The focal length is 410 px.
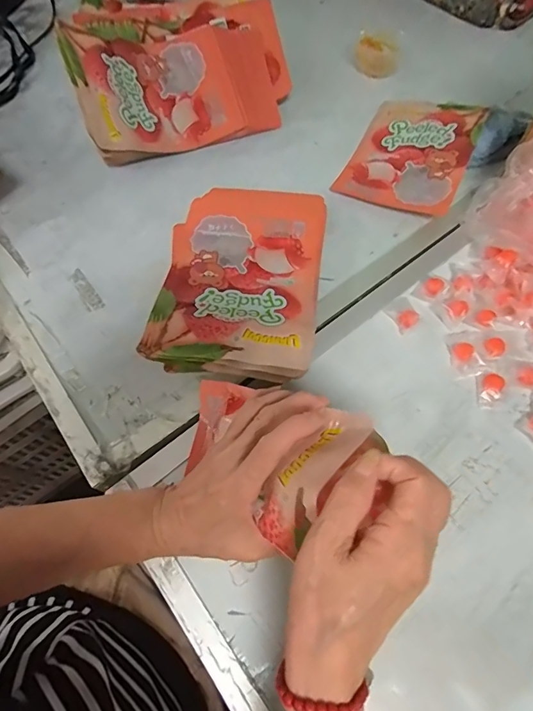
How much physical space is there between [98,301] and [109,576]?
0.32 metres

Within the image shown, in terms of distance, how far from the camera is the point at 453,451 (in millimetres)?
411

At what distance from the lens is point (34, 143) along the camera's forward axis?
65.5 centimetres

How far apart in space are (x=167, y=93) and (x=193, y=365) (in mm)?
450

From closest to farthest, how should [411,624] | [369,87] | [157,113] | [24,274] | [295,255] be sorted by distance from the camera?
[411,624] < [295,255] < [24,274] < [157,113] < [369,87]

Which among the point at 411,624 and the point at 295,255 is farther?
the point at 295,255

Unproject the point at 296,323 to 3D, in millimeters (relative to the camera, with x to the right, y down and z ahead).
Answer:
(32, -33, 430)

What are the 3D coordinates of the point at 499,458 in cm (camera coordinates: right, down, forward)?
(23.2, 10.2, 40.8)

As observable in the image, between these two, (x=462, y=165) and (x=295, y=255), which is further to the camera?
(x=462, y=165)

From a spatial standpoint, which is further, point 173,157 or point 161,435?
point 173,157

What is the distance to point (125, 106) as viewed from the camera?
55.9 centimetres

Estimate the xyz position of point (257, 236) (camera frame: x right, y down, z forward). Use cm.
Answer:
(-1.1, -14.5, 49.9)

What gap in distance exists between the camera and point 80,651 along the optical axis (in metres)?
0.34

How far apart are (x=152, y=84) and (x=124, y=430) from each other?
50.3cm

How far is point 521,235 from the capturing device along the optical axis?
473 mm

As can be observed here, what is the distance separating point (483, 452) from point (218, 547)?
0.928ft

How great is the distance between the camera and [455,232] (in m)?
0.53

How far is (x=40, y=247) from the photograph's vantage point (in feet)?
1.82

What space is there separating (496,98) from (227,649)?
84.4 cm

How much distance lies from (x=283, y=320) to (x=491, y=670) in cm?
35.1

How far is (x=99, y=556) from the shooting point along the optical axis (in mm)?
286

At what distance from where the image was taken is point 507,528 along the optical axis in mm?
382

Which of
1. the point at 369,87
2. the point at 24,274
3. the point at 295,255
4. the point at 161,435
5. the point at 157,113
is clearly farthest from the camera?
the point at 369,87
